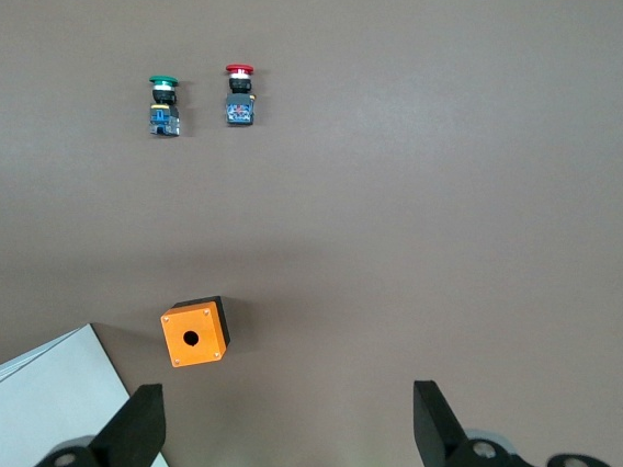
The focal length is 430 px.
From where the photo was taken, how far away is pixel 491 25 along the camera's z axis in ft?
1.915

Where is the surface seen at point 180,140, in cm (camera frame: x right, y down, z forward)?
(-19.1, -13.5, 62.0)

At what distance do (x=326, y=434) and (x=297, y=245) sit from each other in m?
0.314

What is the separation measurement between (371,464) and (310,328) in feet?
0.830

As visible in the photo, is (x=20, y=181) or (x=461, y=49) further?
(x=20, y=181)

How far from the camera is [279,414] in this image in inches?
26.70

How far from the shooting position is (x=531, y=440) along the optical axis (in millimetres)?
672

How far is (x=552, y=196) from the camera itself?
0.615 metres

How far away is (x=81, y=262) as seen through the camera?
0.651m

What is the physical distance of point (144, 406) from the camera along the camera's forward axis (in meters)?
0.134

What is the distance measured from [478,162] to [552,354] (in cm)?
32.3

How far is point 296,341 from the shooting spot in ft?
2.163

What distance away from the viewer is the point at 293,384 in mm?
670

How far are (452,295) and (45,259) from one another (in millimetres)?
625

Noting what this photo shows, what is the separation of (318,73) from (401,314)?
375 millimetres

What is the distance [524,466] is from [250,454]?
0.676m

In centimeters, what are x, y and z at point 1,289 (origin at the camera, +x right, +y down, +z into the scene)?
(-48.2, 8.8, 66.0)

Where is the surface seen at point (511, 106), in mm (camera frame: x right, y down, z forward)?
(286, -181, 599)

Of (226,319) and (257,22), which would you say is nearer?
(257,22)

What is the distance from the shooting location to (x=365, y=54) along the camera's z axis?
0.595 meters

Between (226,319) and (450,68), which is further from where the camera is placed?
(226,319)
